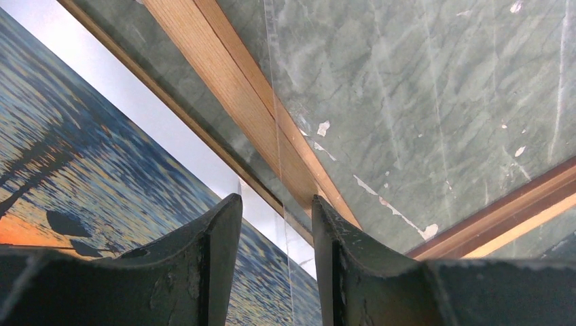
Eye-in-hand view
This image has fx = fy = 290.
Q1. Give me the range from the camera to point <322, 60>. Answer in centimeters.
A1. About 13.7cm.

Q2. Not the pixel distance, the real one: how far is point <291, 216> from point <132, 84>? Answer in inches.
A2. About 4.3in.

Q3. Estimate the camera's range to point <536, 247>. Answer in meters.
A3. About 0.258m.

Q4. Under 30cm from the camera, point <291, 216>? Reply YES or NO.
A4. YES.

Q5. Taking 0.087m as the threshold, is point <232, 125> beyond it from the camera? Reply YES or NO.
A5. YES.

